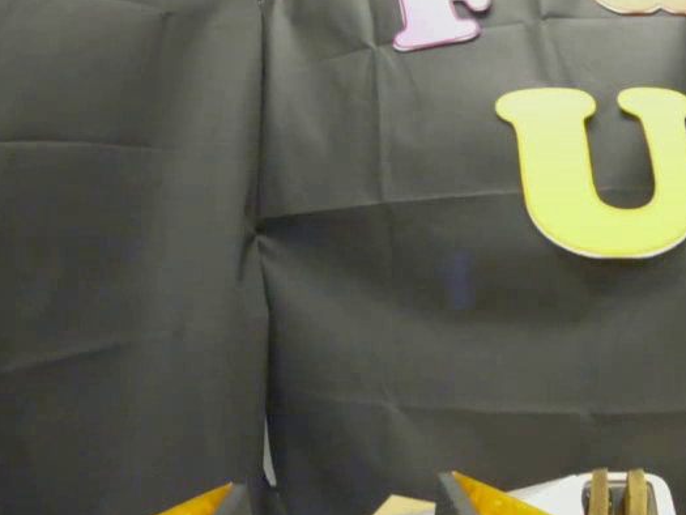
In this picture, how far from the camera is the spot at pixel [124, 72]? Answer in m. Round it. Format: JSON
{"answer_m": 0.68}

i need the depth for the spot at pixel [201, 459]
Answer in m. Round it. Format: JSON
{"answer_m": 0.72}

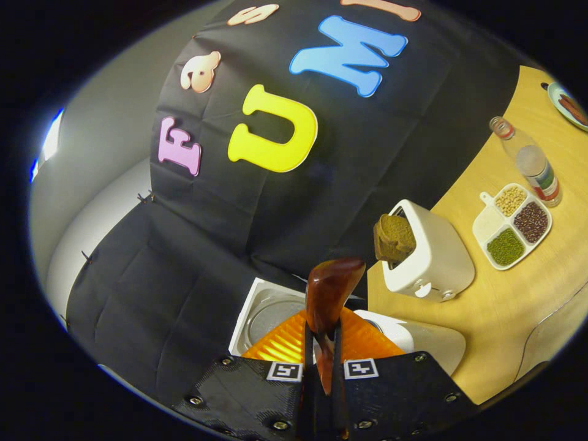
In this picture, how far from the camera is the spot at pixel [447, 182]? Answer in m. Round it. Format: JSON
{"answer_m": 0.48}

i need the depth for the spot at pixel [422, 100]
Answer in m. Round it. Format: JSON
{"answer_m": 0.36}

